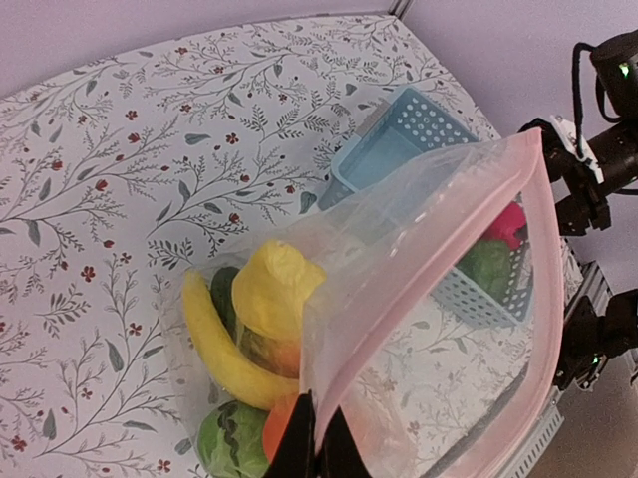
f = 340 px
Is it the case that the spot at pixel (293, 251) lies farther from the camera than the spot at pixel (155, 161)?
No
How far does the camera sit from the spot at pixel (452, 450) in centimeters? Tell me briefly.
Roughly 33.6 cm from the viewpoint.
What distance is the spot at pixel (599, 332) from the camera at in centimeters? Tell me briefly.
Close to 39.2 cm.
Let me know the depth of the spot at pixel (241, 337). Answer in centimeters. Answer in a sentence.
It's about 24.6 cm away.
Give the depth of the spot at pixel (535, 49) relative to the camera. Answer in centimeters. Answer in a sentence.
The spot at pixel (535, 49) sits about 48.8 cm away.
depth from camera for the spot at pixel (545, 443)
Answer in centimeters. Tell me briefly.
Around 37.0 cm.
